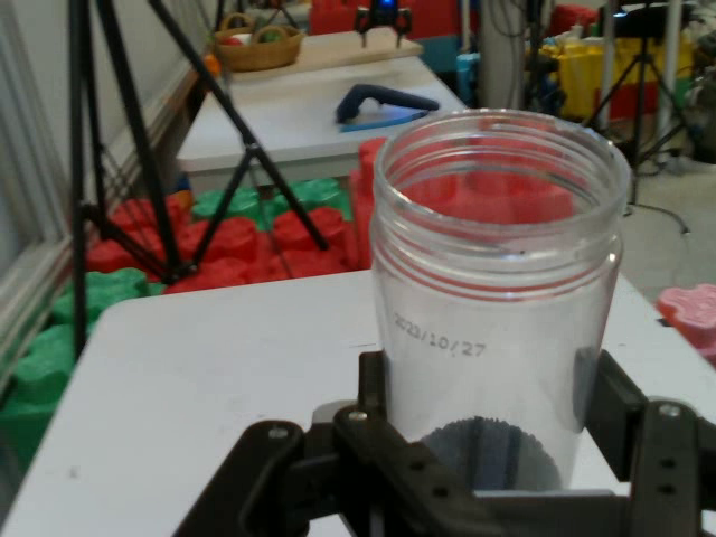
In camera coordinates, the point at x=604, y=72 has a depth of 268 cm.
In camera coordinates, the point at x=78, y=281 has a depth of 79 cm.
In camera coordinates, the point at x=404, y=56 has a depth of 198 cm.
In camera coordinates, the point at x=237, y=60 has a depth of 193 cm.
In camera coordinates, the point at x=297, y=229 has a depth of 108 cm.
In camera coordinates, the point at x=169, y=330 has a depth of 75 cm.
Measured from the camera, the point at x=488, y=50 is 203 cm away.
